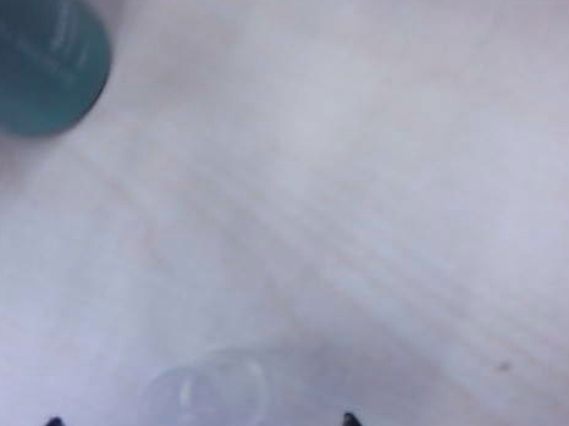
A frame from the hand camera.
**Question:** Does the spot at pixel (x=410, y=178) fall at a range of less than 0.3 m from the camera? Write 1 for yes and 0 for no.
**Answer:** 1

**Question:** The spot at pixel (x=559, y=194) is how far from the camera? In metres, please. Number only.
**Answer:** 0.131

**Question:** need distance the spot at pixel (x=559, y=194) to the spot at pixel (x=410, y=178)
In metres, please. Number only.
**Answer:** 0.033

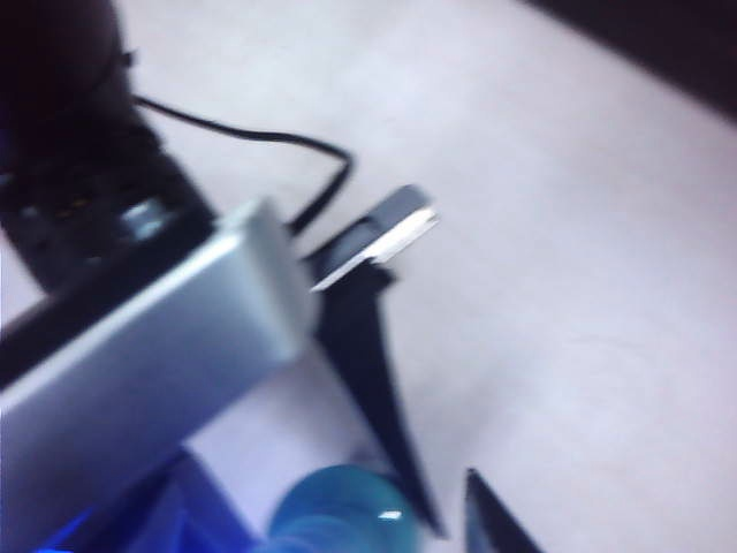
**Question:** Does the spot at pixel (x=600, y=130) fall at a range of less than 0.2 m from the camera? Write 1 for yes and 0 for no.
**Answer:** 0

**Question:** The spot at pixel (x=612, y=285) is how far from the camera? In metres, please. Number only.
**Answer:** 0.222

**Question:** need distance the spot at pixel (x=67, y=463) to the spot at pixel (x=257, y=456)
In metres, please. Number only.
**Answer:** 0.182

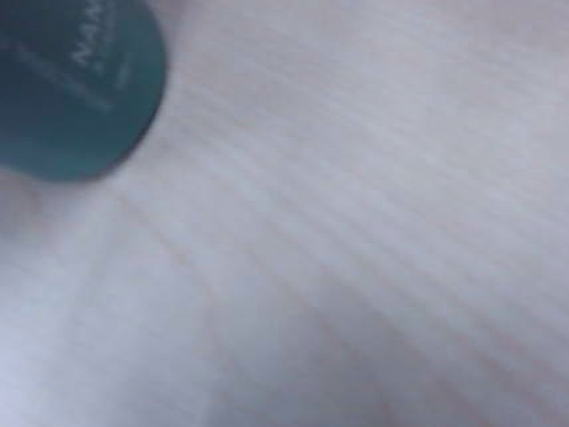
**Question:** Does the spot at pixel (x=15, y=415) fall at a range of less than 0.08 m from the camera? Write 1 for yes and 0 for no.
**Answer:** 0

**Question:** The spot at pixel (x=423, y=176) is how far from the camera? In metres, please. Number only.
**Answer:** 0.103

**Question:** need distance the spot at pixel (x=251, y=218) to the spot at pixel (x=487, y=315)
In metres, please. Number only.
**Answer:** 0.045

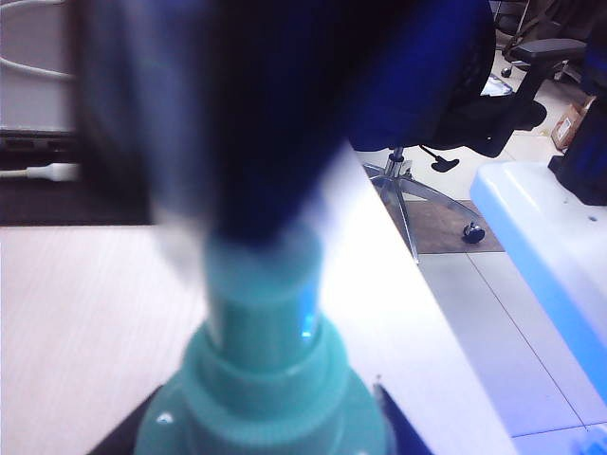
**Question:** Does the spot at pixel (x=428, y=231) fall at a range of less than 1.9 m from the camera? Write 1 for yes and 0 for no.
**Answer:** 1

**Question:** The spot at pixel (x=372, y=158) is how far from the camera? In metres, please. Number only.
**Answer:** 1.422

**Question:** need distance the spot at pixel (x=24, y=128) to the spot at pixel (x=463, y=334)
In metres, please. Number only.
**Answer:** 1.048

